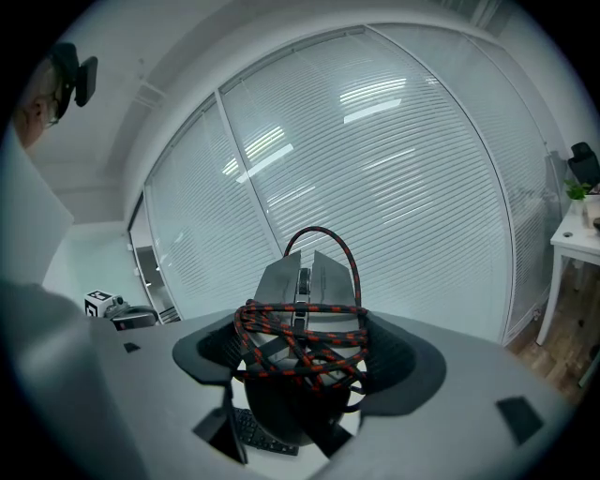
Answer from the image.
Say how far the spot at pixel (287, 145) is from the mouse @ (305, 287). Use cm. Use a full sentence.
The distance separating the spot at pixel (287, 145) and the mouse @ (305, 287) is roughly 63.5 centimetres.

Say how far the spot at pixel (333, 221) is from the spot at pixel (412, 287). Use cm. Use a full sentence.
The distance separating the spot at pixel (333, 221) and the spot at pixel (412, 287) is roughly 44.0 centimetres.

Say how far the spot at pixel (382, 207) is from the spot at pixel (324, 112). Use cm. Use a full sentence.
The distance separating the spot at pixel (382, 207) and the spot at pixel (324, 112) is roughly 47.4 centimetres.

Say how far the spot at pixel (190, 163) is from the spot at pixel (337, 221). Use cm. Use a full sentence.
The distance separating the spot at pixel (190, 163) and the spot at pixel (337, 221) is roughly 97.8 centimetres.

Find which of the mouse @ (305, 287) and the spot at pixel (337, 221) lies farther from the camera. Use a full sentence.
Between the mouse @ (305, 287) and the spot at pixel (337, 221), the object deeper in the scene is the spot at pixel (337, 221).

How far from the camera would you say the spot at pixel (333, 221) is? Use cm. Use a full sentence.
Looking through the camera, the spot at pixel (333, 221) is about 54.0 centimetres away.

